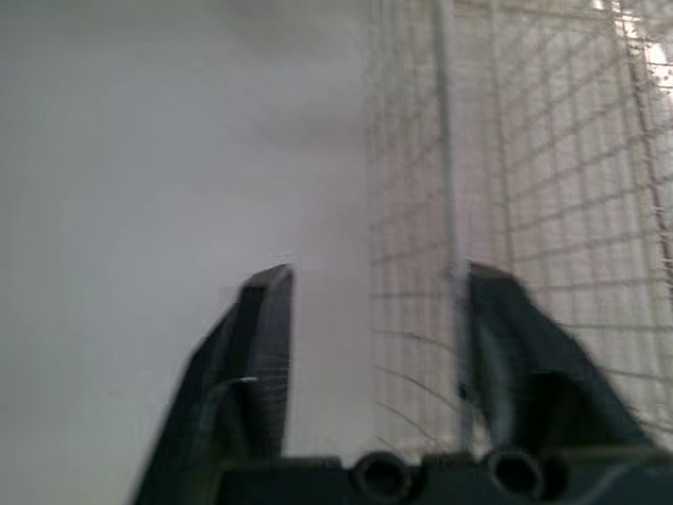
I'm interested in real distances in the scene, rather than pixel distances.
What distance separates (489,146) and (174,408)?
0.204 meters

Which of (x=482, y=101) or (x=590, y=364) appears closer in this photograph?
(x=590, y=364)

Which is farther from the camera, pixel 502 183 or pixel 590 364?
pixel 502 183

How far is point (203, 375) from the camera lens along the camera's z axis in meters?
0.068

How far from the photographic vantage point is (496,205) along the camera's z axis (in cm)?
21.4

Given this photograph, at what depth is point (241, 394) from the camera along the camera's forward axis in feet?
0.217

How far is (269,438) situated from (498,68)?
229mm

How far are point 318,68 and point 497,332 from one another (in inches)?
6.80

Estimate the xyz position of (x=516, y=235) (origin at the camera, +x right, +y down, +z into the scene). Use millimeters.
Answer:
(96, -8, 214)

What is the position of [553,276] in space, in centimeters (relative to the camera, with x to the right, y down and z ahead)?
(11.6, 1.4, 21.4)

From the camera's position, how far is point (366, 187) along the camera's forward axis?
0.652 feet

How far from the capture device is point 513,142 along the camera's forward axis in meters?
0.220

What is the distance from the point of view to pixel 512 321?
71 millimetres

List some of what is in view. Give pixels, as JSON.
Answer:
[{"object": "basket wire", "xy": [447, 210]}]

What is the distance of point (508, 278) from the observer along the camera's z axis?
0.269ft

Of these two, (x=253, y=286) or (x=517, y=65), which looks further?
(x=517, y=65)

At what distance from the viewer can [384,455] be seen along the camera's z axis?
2.54 inches

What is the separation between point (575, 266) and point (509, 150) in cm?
7.2
